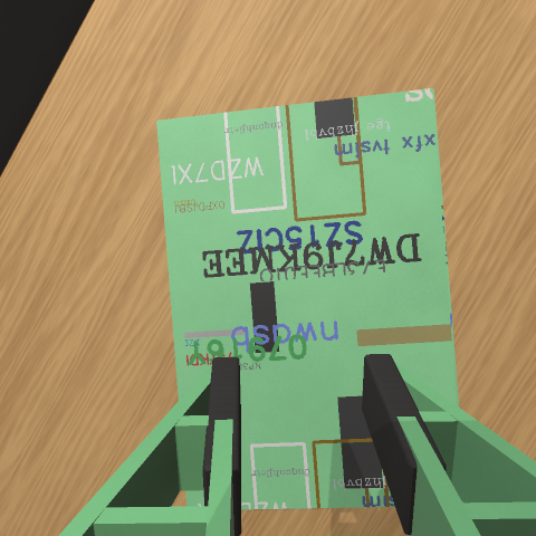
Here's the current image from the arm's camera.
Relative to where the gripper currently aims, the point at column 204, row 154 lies 1.1 inches to the left and 0.6 inches up.
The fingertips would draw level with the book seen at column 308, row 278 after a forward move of 5.9 inches.
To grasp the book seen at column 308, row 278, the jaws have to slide right.
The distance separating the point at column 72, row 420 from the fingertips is 8.3 inches.
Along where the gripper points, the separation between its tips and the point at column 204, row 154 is 6.8 inches.
